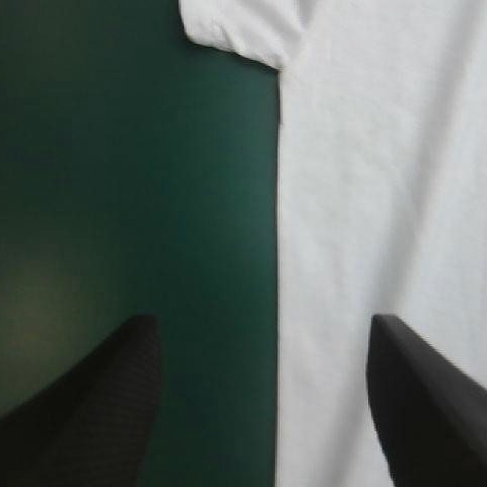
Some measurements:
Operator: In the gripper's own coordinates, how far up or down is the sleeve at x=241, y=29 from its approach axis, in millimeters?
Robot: Move 71 millimeters up.
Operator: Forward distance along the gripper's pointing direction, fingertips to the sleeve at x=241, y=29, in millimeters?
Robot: 225 millimeters in the pointing direction.
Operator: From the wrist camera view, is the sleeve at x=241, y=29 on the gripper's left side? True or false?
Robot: true
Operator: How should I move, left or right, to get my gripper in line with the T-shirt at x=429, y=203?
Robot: From what I can see, right.
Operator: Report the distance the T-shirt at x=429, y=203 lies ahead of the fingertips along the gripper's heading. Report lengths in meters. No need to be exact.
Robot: 0.17 meters in the pointing direction.
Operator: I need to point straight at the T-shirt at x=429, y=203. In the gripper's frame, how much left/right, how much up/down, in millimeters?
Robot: You'd move 94 millimeters right and 21 millimeters down.
